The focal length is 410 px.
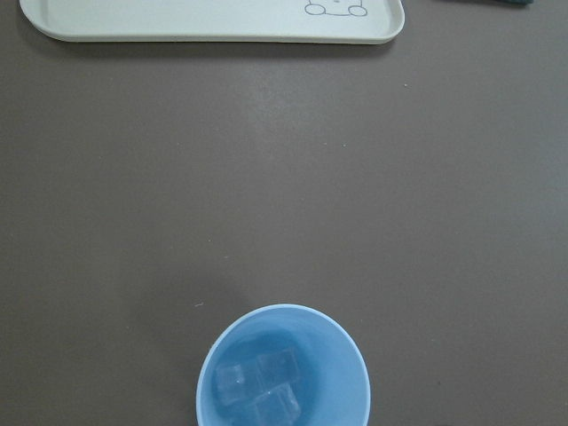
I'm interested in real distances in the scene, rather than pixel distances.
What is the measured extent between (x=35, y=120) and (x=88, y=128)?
34 mm

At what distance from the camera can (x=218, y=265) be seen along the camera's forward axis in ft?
0.895

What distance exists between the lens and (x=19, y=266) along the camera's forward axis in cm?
24.6

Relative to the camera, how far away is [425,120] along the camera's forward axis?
35.2 cm

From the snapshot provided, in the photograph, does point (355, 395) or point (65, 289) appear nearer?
point (355, 395)

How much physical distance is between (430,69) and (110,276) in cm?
31.6

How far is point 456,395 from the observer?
0.921ft

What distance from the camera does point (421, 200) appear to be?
1.068 ft

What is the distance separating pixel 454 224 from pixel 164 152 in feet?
0.744

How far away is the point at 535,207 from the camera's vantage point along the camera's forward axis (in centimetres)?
34.9

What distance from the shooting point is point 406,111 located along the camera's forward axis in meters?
0.351

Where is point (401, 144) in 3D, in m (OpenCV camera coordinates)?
(0.096, -0.058, 0.338)

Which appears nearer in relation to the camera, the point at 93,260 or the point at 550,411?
the point at 93,260

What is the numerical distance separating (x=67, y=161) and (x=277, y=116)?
152mm

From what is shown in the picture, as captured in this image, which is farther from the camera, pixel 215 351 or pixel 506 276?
pixel 506 276

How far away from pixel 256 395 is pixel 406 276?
13.5cm

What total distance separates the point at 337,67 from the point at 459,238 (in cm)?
17.1

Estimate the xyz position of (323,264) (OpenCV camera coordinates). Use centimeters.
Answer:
(2.7, 3.4, 29.0)

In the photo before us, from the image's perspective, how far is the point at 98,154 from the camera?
0.279m

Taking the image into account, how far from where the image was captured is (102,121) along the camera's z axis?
287mm

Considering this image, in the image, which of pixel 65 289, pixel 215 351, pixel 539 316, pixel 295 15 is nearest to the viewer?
pixel 215 351

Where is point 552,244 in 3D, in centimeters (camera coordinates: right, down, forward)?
(22.2, 2.4, 34.0)

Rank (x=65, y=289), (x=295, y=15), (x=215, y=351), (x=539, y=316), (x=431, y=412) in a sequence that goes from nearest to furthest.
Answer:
(x=215, y=351) < (x=65, y=289) < (x=431, y=412) < (x=539, y=316) < (x=295, y=15)
